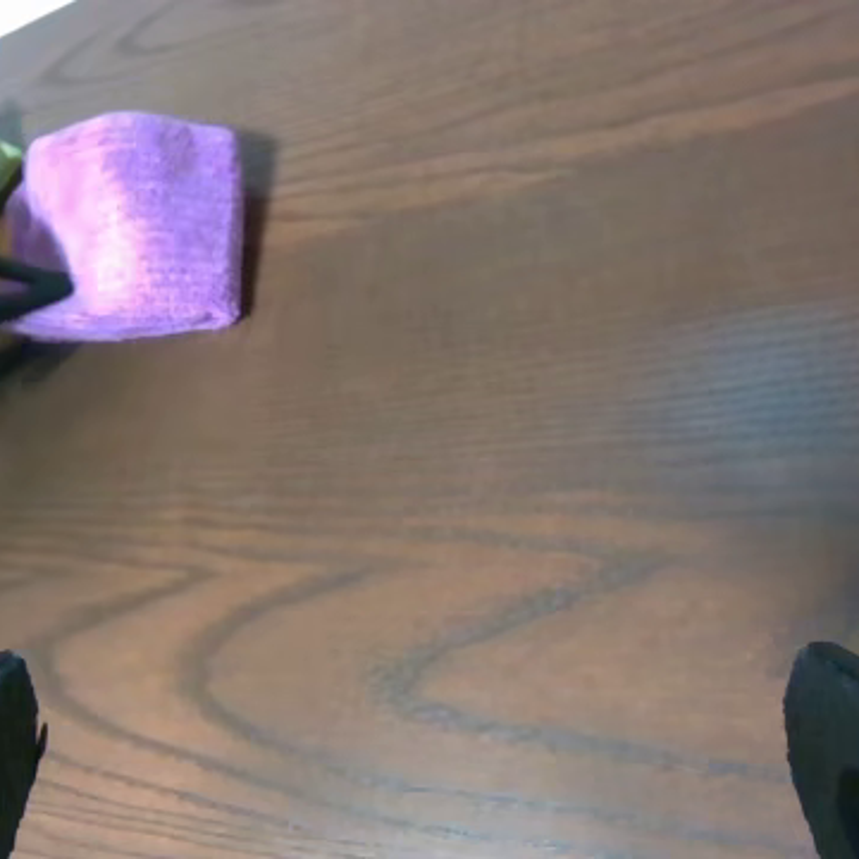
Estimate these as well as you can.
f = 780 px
Compared with the jaws, the cloth @ x=125, y=211 is off to the left.
In the end effector frame, the vertical misalignment between the approach axis and the cloth @ x=125, y=211 is 1 cm up.
The depth of the cloth @ x=125, y=211 is 39 cm.
